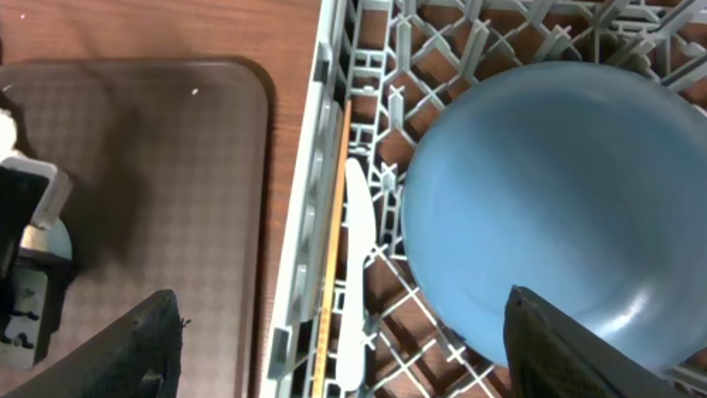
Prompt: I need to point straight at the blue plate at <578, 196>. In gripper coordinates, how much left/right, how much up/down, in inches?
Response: The gripper should go 4.7 in right and 1.8 in down.

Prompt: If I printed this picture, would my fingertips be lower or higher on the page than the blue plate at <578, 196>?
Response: The fingertips are lower in the picture.

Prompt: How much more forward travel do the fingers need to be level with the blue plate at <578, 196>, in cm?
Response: Around 13.7 cm to go.

